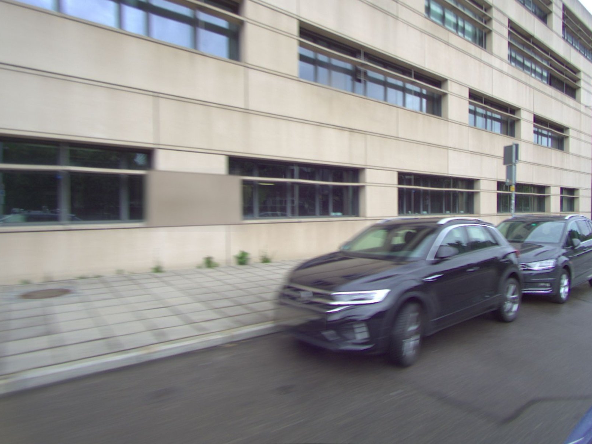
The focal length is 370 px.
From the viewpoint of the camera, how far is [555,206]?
2380 cm

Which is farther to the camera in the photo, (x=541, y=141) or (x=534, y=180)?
(x=541, y=141)

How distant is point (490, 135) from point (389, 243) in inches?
618

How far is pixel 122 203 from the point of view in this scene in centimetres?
894

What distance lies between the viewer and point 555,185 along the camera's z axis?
77.9ft

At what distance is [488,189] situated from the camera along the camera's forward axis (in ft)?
60.2

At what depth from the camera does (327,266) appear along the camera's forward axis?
15.1 ft

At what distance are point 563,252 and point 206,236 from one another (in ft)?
25.9

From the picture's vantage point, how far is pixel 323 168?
12.4m

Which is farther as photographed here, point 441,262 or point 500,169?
point 500,169

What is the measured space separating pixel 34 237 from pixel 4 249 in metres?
0.50

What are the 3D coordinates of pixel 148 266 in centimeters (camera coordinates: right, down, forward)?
(-345, 101, 881)

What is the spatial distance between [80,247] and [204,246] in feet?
8.88

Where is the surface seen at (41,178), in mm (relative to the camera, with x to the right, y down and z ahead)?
(-5383, -883, 8059)

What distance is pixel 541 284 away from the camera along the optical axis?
6461mm

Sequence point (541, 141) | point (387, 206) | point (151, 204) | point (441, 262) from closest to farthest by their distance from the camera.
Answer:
point (441, 262)
point (151, 204)
point (387, 206)
point (541, 141)

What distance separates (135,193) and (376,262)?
680 centimetres

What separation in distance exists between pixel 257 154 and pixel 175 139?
230 cm

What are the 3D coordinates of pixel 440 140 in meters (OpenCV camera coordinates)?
(6.32, -3.42, 15.72)

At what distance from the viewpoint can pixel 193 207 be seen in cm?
940

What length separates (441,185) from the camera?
54.6 feet

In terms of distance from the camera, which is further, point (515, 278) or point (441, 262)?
point (515, 278)

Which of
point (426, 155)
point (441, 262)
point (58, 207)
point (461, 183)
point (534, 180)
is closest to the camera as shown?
point (441, 262)
